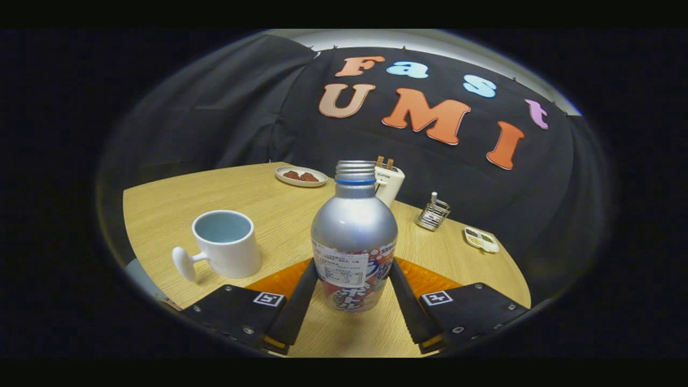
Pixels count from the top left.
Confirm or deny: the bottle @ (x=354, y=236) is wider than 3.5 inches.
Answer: No
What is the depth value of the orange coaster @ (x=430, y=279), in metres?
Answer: 0.100 metres, roughly.
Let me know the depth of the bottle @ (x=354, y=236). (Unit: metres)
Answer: Close to 0.106 metres.
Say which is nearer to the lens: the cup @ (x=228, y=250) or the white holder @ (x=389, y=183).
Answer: The cup is nearer the lens.
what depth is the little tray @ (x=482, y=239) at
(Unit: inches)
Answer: Looks like 18.3 inches.
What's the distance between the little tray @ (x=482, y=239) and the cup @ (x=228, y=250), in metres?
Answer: ~0.700 metres
